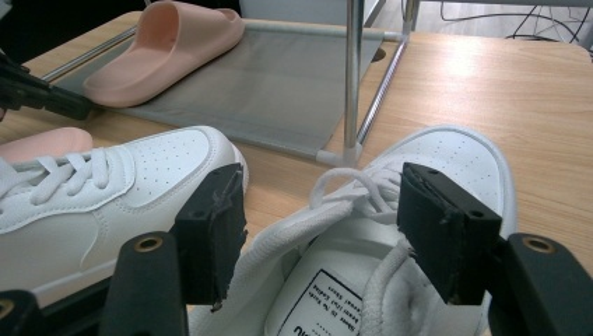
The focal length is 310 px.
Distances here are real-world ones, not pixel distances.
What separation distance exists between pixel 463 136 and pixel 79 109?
38.9 cm

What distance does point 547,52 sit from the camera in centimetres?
36.7

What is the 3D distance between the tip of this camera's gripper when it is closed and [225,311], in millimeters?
59

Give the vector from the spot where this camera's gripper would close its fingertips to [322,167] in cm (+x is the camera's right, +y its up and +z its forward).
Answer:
(1.5, 0.7, 16.2)

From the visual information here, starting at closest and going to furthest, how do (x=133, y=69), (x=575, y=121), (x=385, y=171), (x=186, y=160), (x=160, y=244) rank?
(x=160, y=244) → (x=385, y=171) → (x=186, y=160) → (x=575, y=121) → (x=133, y=69)

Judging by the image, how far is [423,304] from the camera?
96 mm

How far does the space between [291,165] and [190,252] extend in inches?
8.34

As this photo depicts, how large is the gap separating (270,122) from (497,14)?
2179 millimetres

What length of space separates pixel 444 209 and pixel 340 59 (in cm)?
36.3

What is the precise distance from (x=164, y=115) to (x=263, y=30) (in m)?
0.239

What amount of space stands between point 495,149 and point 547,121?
14.8 centimetres

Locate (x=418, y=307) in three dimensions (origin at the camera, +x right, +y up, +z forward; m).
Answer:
(0.038, -0.044, 0.094)

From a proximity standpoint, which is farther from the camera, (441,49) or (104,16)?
(104,16)

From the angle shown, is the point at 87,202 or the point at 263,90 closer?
the point at 87,202

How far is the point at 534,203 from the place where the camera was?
22.8cm

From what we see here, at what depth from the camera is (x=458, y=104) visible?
0.318 m

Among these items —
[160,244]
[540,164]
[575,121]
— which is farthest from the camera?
[575,121]

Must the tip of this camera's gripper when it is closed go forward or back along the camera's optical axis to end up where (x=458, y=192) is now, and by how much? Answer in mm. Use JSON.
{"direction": "back", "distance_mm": 34}

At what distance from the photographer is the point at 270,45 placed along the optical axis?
0.452 metres

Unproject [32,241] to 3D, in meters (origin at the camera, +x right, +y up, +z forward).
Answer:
(-0.146, -0.041, 0.168)

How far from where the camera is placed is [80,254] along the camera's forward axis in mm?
183

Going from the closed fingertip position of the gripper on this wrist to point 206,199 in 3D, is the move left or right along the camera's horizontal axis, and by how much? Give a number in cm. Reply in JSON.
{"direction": "left", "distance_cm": 3.2}

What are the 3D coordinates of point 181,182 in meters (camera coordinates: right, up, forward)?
(-0.077, -0.010, 0.205)

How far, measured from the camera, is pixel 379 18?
79.08 inches

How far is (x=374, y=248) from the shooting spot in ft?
0.474

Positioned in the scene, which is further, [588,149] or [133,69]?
[133,69]

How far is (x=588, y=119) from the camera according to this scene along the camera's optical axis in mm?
284
